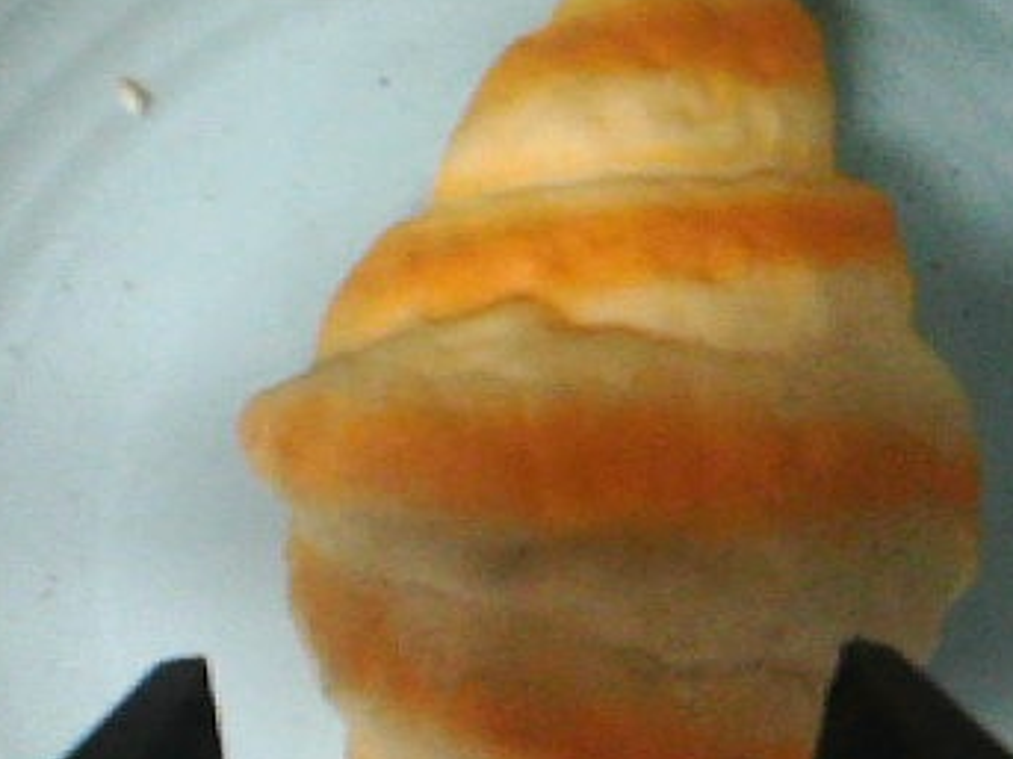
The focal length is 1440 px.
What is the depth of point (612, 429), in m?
0.14
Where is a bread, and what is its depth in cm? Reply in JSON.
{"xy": [624, 441], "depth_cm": 14.2}
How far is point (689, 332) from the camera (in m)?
0.15
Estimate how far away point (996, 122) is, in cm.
18.5
